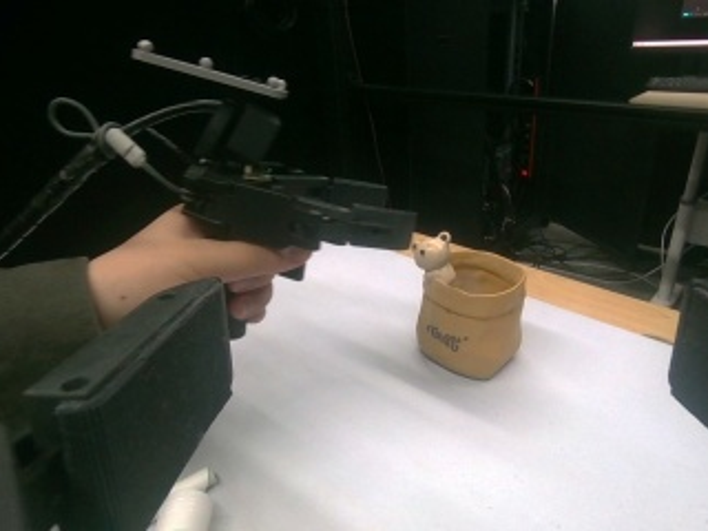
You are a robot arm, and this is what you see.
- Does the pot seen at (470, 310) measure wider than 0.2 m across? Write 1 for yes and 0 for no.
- 0
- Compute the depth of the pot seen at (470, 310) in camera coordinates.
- Depth: 34.5 cm.
